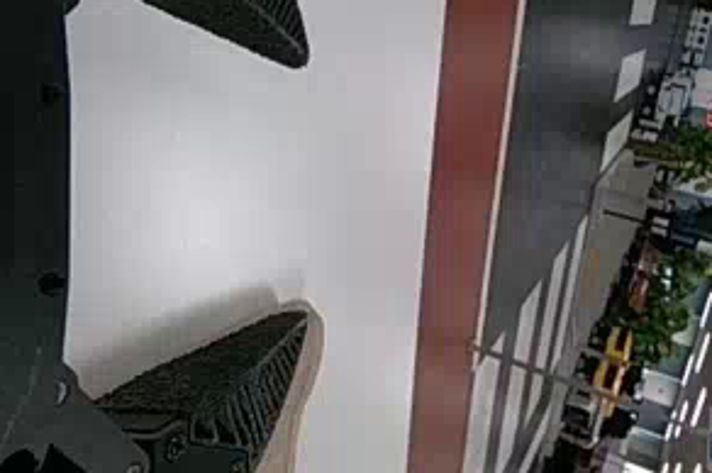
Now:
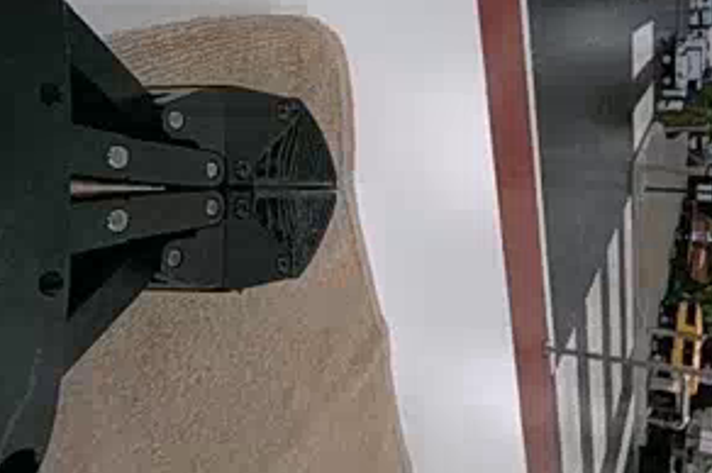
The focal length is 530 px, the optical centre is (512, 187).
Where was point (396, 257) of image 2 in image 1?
[304, 243]
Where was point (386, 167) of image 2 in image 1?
[312, 155]
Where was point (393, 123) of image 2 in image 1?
[329, 114]
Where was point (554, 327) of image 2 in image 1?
[484, 327]
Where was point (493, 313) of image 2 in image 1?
[401, 311]
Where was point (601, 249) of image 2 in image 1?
[547, 260]
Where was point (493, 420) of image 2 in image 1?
[380, 414]
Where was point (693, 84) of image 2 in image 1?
[671, 119]
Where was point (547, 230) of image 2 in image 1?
[497, 231]
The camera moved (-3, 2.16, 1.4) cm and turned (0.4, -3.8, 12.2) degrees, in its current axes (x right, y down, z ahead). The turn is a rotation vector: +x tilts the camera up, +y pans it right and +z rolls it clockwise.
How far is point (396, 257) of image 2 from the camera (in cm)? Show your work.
In image 1: (304, 243)
Lens distortion: small
Without the rotation = (304, 243) rotated by (-0.4, 3.8, -12.2) degrees = (360, 284)
Disparity in x = 360 - 396 = -36 px
Pixels from centre = 360 - 512 = -152 px
Depth = (focal length * move right - pixels from centre * move ahead) / disparity = (530 * (-3) - (-152) * 1.4) / (-36) = (-1590 - (-212.8)) / (-36) = -1377.2 / (-36) = 38.3 cm
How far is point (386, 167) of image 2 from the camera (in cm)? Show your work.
In image 1: (312, 155)
Lens distortion: small
Without the rotation = (312, 155) rotated by (-0.4, 3.8, -12.2) degrees = (349, 198)
Disparity in x = 349 - 386 = -37 px
Pixels from centre = 349 - 512 = -163 px
Depth = (focal length * move right - pixels from centre * move ahead) / disparity = (530 * (-3) - (-163) * 1.4) / (-37) = (-1590 - (-228.2)) / (-37) = -1361.8 / (-37) = 36.8 cm
